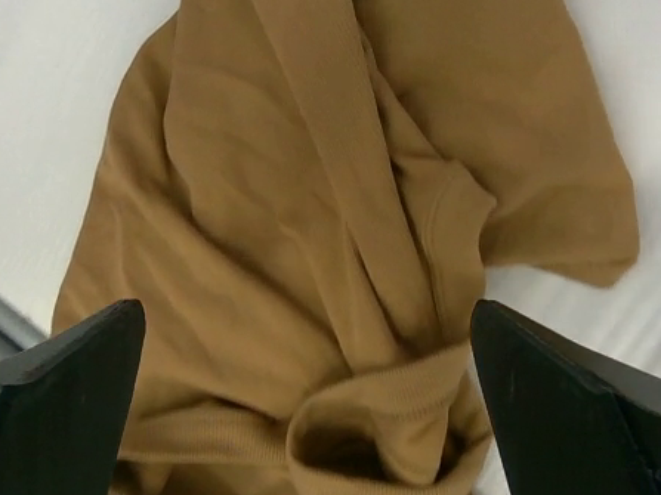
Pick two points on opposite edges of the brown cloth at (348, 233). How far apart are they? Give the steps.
Real size ≈ 25.1 cm
Edges: (82, 233), (636, 233)
Size in the image = 636 − 82 = 554 px
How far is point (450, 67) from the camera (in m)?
0.230
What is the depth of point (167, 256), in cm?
27.3
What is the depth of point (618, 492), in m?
0.080
